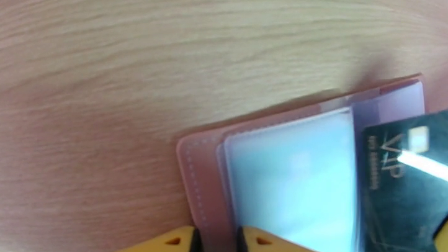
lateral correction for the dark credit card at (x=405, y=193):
right: 8.3 centimetres
